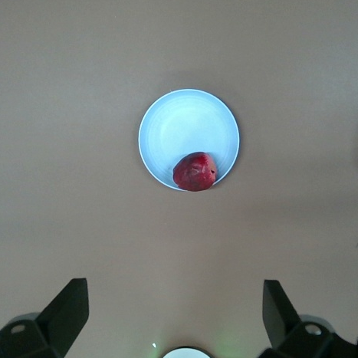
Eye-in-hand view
[INFO] left or right the apple at column 194, row 171: Right.
[INFO] TCP to the apple at column 194, row 171 along tool axis: 39.7 cm.
